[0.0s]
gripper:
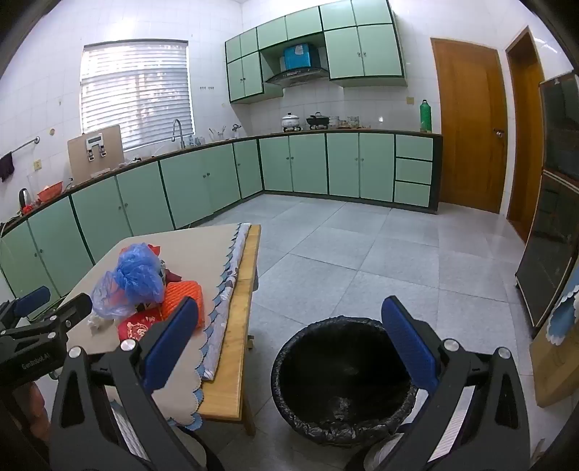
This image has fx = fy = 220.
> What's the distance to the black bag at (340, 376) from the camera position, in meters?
0.56
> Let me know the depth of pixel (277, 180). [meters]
2.70
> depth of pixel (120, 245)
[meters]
0.64
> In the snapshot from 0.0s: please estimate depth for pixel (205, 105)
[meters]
2.35
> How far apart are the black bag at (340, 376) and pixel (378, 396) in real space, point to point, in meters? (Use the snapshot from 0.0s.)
0.14
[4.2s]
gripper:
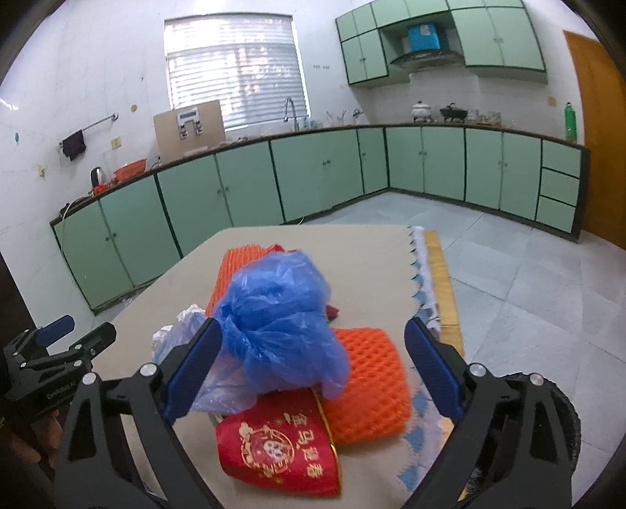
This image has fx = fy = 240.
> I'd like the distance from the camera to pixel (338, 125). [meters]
2.48
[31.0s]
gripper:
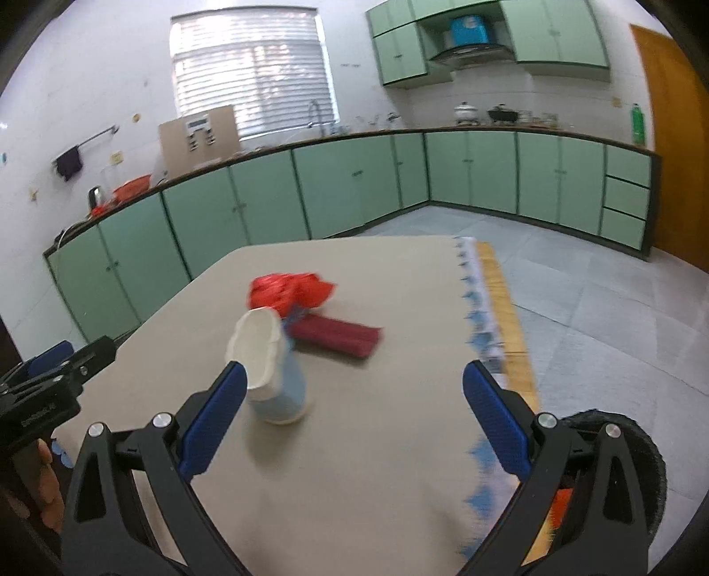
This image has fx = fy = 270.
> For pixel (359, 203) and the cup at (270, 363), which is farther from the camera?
pixel (359, 203)
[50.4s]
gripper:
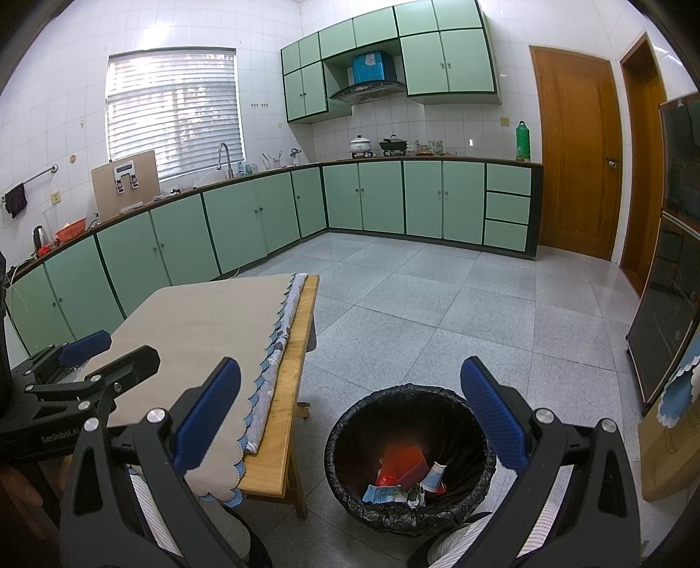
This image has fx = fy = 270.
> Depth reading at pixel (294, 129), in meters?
2.79
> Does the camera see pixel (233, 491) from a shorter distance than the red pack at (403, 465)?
Yep.
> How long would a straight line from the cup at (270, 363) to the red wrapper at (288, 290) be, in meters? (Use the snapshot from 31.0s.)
0.11
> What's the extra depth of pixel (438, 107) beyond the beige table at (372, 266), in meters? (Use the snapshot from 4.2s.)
1.65
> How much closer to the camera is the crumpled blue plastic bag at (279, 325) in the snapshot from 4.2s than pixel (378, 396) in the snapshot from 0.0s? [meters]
0.32
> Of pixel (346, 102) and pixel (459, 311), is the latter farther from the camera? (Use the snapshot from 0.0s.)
Nope.
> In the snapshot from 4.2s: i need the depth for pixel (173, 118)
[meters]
1.33
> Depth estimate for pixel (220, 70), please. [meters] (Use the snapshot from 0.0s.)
2.34
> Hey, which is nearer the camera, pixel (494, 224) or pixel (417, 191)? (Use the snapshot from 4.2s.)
pixel (494, 224)
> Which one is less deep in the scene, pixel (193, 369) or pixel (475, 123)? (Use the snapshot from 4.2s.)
pixel (193, 369)
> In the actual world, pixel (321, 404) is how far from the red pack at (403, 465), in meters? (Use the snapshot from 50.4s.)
0.44
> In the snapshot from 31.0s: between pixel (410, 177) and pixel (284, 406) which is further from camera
pixel (410, 177)
